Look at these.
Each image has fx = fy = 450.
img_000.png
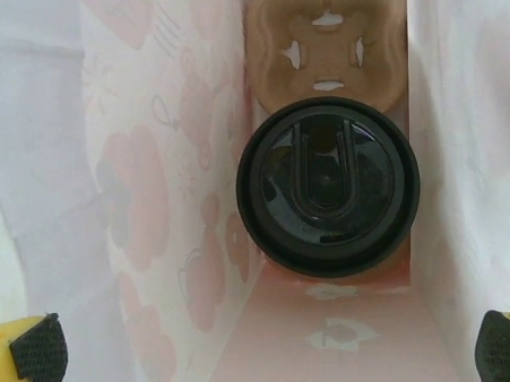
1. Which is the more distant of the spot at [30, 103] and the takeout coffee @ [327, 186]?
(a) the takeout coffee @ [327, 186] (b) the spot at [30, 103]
a
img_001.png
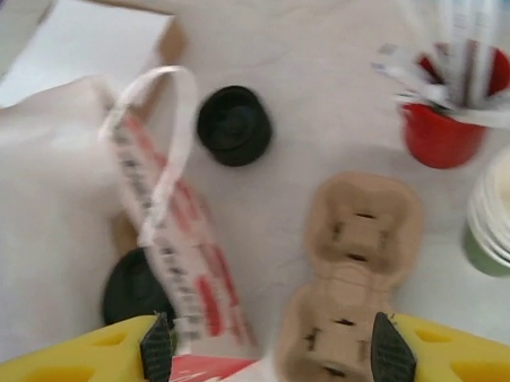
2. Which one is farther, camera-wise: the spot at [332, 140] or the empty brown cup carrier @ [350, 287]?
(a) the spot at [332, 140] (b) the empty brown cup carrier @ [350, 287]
a
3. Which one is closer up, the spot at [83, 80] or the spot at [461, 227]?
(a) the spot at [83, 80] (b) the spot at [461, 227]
a
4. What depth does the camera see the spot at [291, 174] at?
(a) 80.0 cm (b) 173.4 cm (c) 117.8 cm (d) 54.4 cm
d
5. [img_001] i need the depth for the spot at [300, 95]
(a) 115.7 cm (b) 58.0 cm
b
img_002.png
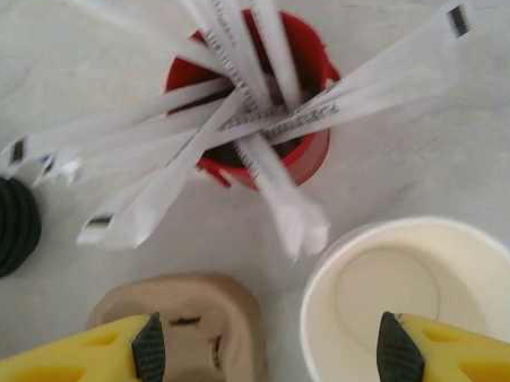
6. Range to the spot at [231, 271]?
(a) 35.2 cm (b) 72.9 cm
a
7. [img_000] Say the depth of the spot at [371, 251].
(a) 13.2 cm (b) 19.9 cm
b
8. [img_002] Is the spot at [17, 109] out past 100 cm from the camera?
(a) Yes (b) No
b
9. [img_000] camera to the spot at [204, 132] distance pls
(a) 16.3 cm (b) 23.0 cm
b
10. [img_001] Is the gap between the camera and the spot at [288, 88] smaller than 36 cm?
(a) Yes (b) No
b
